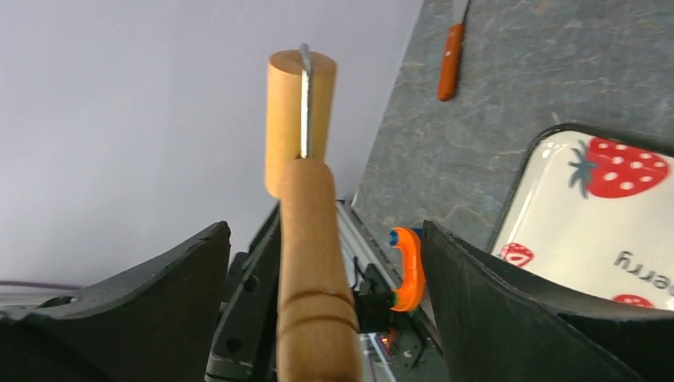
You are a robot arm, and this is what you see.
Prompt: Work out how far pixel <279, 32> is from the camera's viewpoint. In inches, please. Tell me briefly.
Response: In camera coordinates, pixel <279, 32> has a depth of 26.4 in.

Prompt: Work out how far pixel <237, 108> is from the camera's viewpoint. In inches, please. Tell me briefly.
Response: In camera coordinates, pixel <237, 108> has a depth of 27.9 in.

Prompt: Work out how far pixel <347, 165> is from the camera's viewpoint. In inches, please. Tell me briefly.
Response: In camera coordinates, pixel <347, 165> has a depth of 33.4 in.

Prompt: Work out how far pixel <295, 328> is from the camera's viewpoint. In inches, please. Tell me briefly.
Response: In camera coordinates, pixel <295, 328> has a depth of 5.1 in.

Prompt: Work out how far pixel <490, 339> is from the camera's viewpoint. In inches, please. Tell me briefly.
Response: In camera coordinates, pixel <490, 339> has a depth of 3.3 in.

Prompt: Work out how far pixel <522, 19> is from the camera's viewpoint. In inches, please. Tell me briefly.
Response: In camera coordinates, pixel <522, 19> has a depth of 18.6 in.

